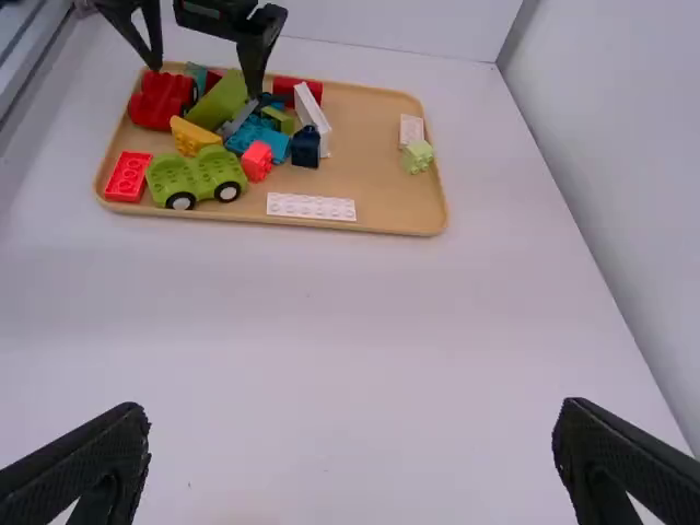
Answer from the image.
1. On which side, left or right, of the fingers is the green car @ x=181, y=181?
left
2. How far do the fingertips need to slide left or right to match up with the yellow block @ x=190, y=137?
0.177 m left
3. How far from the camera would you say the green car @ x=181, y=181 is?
0.431 m
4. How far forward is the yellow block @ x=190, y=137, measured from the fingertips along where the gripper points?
0.407 m
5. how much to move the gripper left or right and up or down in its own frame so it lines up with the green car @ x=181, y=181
0.174 m left, then 0.037 m down
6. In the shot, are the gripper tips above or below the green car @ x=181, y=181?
below
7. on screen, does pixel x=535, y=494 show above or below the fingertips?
below
